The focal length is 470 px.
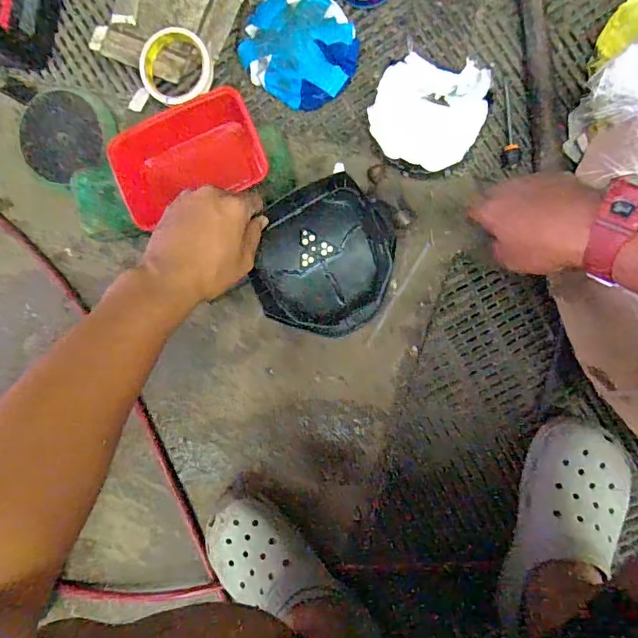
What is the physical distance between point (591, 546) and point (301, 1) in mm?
742

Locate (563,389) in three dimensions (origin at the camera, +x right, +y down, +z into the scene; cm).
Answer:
(30.8, 8.9, 59.0)

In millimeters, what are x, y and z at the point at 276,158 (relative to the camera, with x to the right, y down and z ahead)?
(-54, -202, 588)

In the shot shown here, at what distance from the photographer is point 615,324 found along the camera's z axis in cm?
47.0

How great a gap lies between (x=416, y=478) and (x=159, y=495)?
0.363 meters

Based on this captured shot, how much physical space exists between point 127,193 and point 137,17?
0.864ft

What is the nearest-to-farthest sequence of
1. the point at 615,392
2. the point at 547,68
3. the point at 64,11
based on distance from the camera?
the point at 615,392 → the point at 547,68 → the point at 64,11

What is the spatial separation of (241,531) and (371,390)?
0.249 meters

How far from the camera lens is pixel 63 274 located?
678 mm

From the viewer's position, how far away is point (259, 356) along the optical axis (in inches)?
25.81

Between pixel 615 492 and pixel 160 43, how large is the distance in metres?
0.791

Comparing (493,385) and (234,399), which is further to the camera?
(234,399)

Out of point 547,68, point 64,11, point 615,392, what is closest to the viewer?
point 615,392

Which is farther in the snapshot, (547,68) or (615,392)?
(547,68)

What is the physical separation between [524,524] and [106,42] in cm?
82.4

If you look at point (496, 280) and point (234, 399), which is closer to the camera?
point (496, 280)

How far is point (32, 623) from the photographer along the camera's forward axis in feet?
0.804

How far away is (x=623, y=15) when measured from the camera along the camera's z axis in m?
0.541

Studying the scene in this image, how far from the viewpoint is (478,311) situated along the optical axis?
1.983 feet

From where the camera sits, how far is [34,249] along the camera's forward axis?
66.9 centimetres

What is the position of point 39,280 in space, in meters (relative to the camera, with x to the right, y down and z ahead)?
(-0.423, -0.058, 0.709)

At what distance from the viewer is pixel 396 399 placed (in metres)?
0.630

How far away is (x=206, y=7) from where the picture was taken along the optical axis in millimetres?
617
